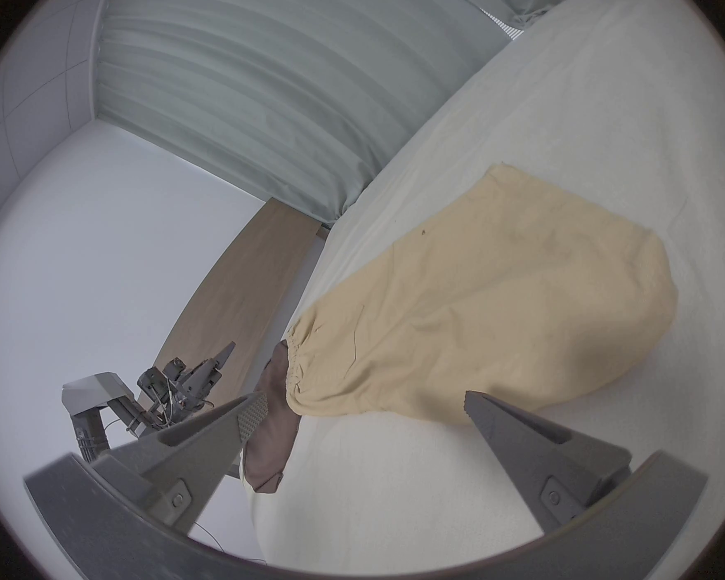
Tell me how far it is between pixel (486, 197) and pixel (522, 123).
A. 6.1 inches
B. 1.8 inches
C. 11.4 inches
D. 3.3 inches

A

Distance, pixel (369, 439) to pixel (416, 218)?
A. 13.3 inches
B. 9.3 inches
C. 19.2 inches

A

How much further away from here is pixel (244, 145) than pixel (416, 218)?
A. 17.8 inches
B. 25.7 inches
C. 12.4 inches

B

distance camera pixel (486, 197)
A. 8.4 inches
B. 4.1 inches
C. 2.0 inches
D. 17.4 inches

A

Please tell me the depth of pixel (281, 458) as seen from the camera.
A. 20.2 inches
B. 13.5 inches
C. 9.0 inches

B

